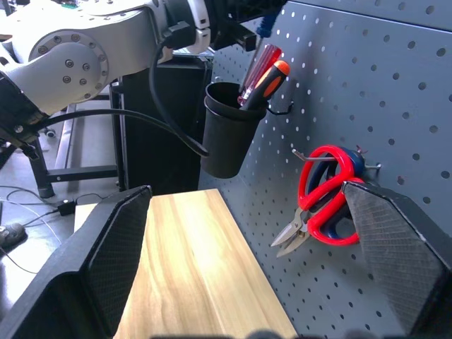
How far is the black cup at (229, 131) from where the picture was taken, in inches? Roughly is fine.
13 inches
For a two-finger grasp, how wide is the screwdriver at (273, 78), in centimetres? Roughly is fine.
2 centimetres
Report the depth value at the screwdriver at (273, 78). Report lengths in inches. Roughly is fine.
12 inches
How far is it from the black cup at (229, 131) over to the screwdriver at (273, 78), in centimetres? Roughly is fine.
8 centimetres
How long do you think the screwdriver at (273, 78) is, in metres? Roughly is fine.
0.06 metres
